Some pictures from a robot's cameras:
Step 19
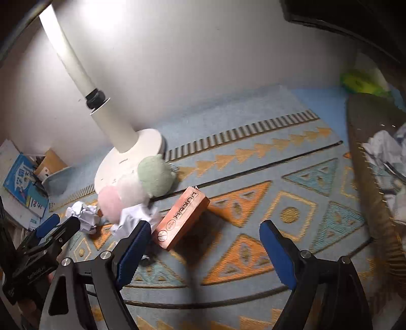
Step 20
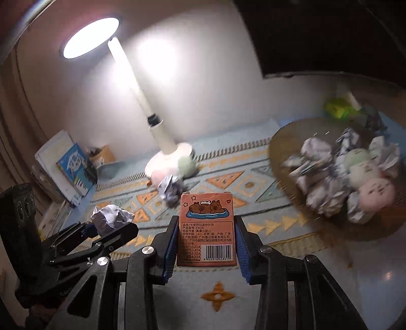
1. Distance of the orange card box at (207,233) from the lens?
10.1 cm
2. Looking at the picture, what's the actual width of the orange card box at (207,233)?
3.9 cm
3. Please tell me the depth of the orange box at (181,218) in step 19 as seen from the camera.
12.1 cm
